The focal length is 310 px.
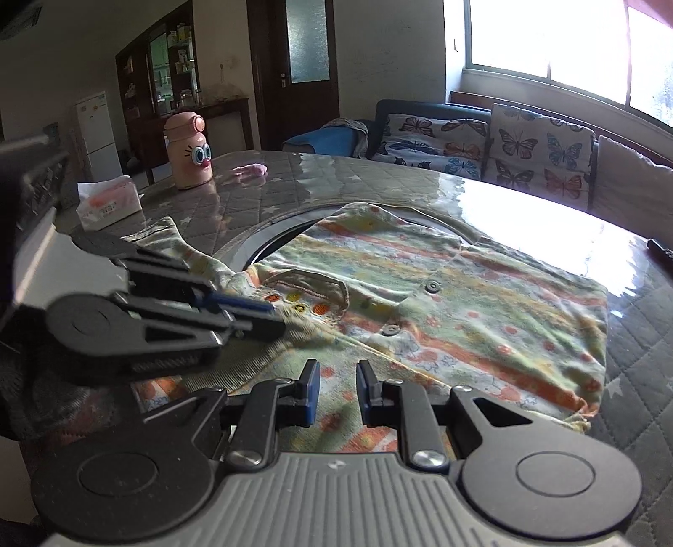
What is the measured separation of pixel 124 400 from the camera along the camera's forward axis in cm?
18.1

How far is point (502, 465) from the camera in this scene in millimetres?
50

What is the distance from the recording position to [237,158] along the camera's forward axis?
0.699 metres

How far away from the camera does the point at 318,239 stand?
347 millimetres

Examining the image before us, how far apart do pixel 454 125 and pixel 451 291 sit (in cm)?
162.9

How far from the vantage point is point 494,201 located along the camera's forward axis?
0.426 meters

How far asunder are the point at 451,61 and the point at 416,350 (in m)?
2.173

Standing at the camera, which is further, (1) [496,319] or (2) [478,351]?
(1) [496,319]

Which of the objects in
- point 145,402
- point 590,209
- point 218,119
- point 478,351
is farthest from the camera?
point 218,119

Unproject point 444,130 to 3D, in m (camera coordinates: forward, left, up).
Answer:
(1.512, -0.607, 0.899)

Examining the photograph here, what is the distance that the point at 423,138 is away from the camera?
156.9cm

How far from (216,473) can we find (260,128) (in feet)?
9.634

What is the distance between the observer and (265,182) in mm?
520

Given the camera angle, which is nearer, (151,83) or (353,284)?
(353,284)

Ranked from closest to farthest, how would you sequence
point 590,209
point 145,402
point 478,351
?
point 145,402 → point 478,351 → point 590,209

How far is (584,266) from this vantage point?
0.283 meters

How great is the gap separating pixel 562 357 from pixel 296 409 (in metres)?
0.206

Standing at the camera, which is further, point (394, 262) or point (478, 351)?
point (394, 262)

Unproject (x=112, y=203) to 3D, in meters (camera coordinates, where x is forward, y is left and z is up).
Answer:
(0.436, 0.398, 0.156)

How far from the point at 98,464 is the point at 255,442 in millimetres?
37

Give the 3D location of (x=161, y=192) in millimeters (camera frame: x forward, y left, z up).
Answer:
(557, 366, 207)

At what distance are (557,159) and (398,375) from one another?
1.665 metres

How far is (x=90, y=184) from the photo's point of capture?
1.430 ft
